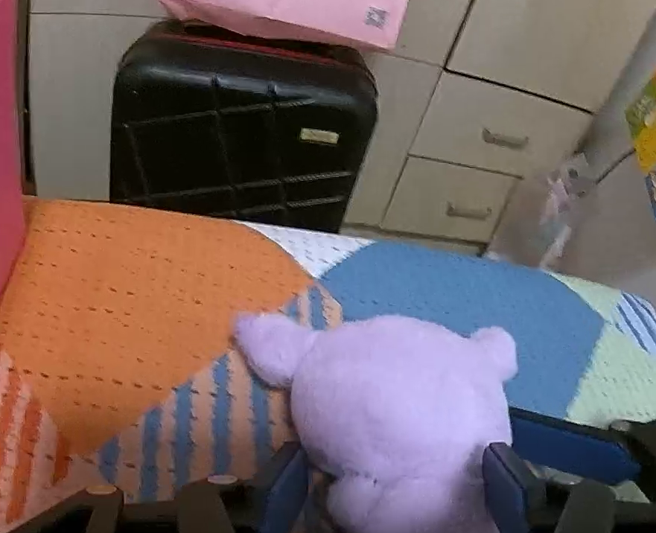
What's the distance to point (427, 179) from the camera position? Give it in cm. 108.7 cm
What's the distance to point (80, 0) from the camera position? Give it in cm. 73.9 cm
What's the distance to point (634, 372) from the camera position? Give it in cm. 25.1 cm
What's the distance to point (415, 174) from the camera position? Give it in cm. 107.7 cm
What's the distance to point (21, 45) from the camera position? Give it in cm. 78.3 cm
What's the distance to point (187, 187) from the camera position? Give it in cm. 74.0 cm
